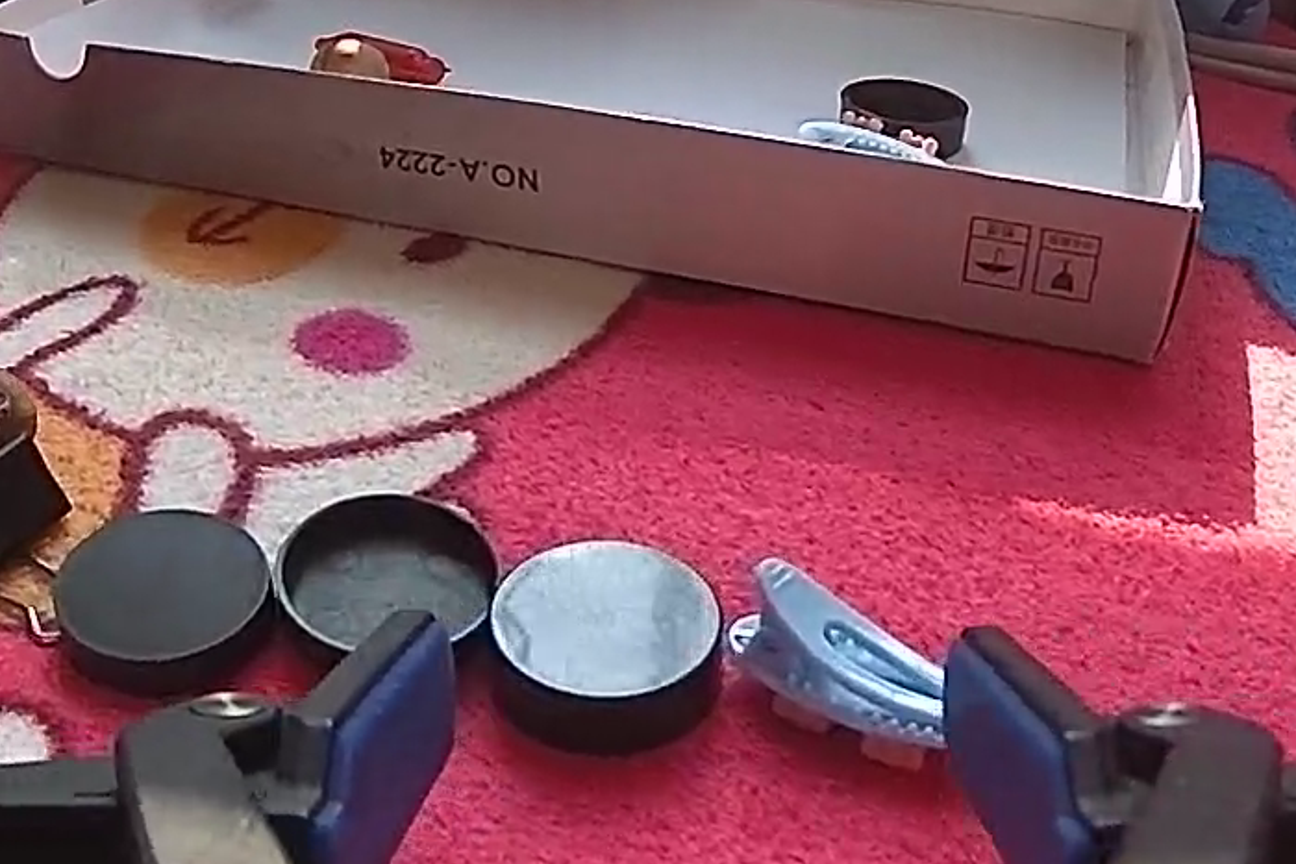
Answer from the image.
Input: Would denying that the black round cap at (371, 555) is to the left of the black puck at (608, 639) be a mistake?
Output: Yes.
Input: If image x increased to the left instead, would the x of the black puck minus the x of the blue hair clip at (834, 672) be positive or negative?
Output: Positive.
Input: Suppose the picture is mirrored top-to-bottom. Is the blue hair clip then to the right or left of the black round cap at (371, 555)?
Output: Right.
